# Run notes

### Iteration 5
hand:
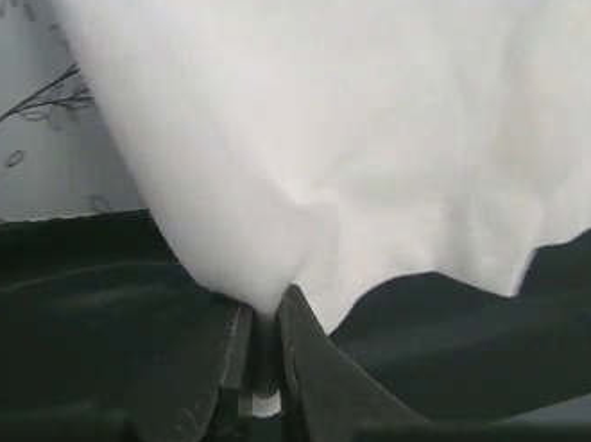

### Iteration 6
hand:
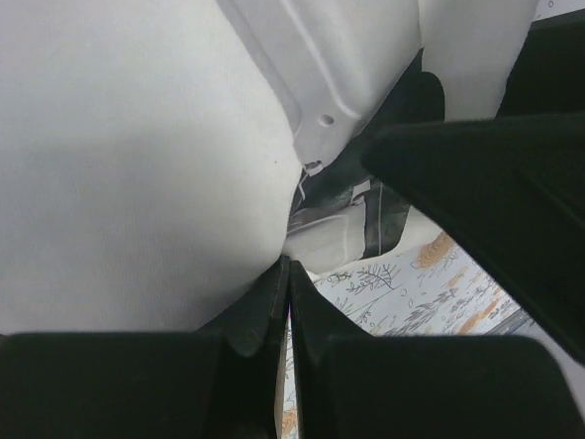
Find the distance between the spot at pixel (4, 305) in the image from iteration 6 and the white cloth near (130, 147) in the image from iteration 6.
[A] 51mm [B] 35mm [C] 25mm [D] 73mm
A
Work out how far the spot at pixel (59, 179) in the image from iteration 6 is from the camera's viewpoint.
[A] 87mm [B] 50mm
A
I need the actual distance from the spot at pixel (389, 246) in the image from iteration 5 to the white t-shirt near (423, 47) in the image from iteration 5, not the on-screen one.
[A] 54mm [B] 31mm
A
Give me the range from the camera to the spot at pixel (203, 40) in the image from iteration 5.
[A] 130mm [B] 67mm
A
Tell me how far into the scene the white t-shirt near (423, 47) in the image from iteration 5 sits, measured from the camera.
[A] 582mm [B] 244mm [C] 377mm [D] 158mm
D
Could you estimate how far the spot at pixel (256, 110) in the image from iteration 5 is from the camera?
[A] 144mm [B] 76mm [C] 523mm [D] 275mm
A
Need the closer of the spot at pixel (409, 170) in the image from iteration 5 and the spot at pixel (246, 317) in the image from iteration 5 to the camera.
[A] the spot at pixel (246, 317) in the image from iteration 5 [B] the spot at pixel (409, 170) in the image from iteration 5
A
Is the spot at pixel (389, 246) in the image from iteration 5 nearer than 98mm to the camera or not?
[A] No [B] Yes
A
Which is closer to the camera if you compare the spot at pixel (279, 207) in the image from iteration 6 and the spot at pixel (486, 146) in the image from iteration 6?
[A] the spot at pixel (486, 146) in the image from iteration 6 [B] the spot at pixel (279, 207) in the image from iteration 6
A
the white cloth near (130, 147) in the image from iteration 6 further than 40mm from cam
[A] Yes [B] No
A
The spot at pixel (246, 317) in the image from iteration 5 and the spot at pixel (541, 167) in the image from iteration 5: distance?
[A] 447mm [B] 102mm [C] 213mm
B
